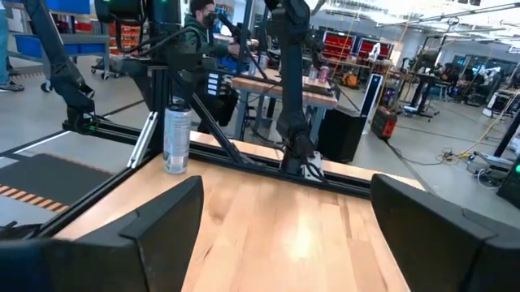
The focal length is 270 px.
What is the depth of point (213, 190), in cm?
58.8
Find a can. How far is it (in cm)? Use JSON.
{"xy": [177, 113], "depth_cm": 56.1}
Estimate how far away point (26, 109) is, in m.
2.600
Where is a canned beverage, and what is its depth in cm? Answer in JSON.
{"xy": [322, 78], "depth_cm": 226.5}
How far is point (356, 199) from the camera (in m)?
0.652
